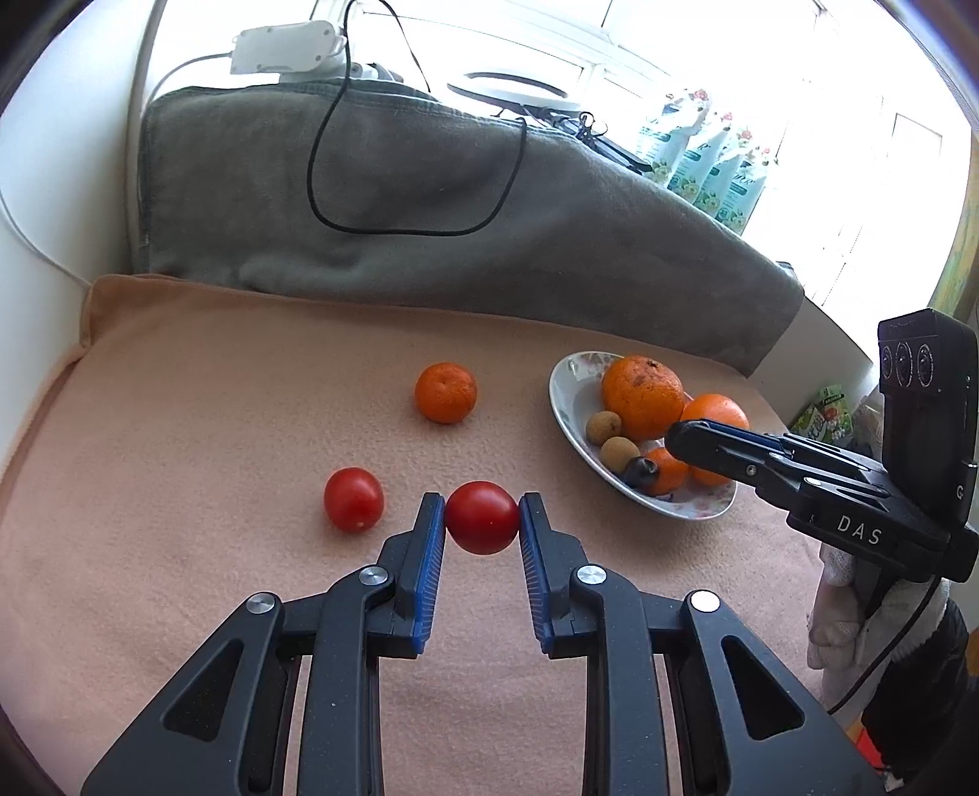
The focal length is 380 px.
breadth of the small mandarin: 1.6 inches
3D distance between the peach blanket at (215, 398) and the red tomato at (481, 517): 8.0 inches
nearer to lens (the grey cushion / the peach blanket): The peach blanket
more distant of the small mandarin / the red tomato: The small mandarin
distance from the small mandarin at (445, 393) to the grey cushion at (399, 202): 6.2 inches
